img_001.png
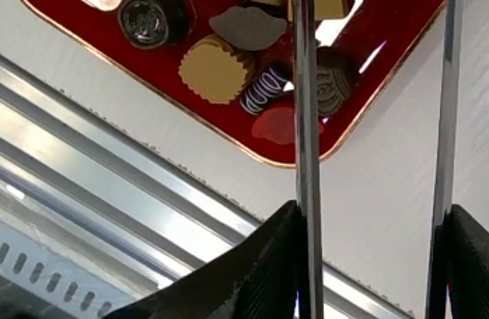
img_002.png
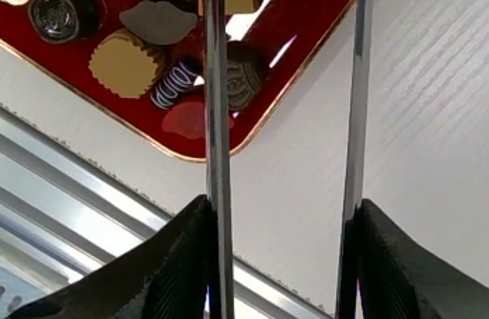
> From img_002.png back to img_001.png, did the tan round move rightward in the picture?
yes
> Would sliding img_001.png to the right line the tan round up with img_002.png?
no
